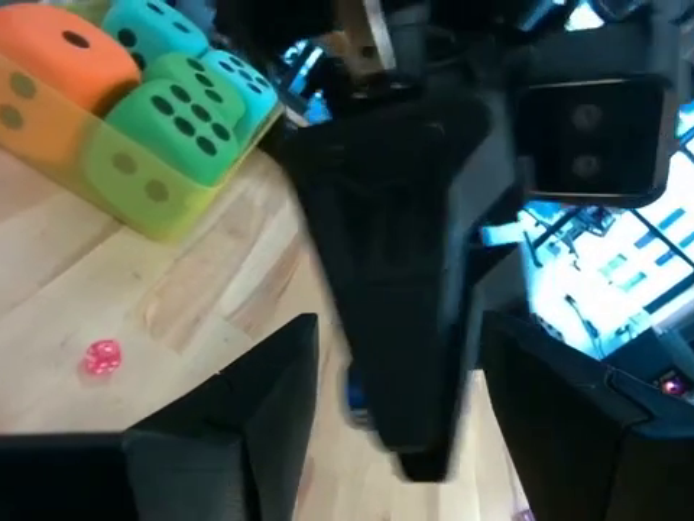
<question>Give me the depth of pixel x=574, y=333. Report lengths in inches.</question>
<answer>139.0 inches</answer>
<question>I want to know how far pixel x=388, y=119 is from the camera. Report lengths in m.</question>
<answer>0.109 metres</answer>
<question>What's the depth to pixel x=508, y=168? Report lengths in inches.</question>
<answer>4.6 inches</answer>
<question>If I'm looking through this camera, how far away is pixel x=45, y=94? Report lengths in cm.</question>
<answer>30.1 centimetres</answer>
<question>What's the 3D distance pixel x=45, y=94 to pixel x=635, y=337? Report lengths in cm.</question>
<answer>381.8 centimetres</answer>
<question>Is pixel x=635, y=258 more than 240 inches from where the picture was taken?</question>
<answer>nope</answer>
